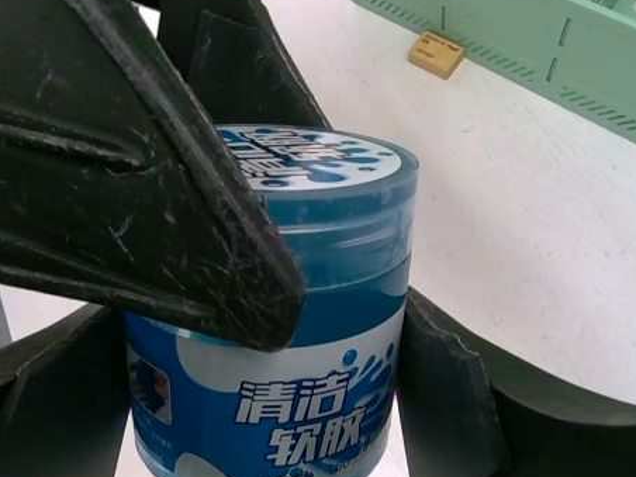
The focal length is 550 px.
Operator: What's the depth to the block @ (434, 54)? A rough figure will do.
Robot: approximately 381 mm
Operator: Tell me how wide the block @ (434, 54) is. A rough figure will do.
Robot: approximately 34 mm
Operator: Between the block @ (434, 54) and the blue jar @ (249, 431), what's the distance? A rough figure will do.
Robot: approximately 338 mm
